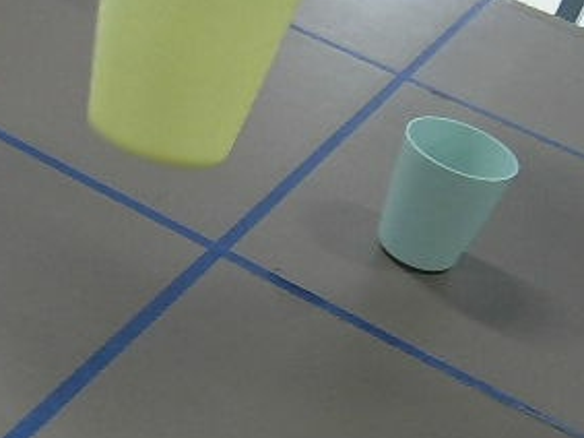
The surface at (558, 67) is at a depth of 43.1 inches.
Ranking the surface at (457, 19) and the surface at (256, 323) by depth, the farther comes out as the surface at (457, 19).
The distance from the camera to the surface at (302, 290) is 23.7 inches.
